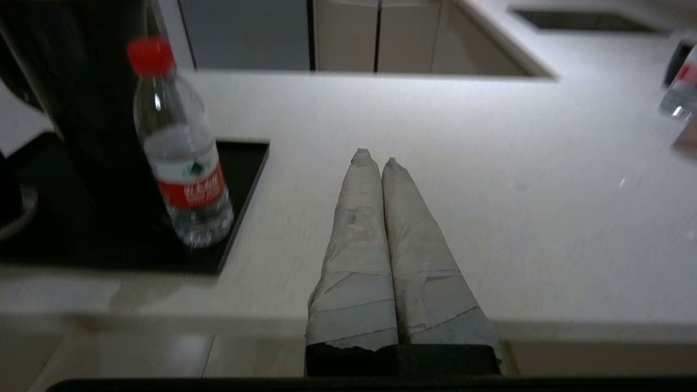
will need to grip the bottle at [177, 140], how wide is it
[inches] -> Approx. 2.3 in.
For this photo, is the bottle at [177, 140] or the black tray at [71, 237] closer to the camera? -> The bottle.
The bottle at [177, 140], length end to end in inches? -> Approx. 8.2 in.
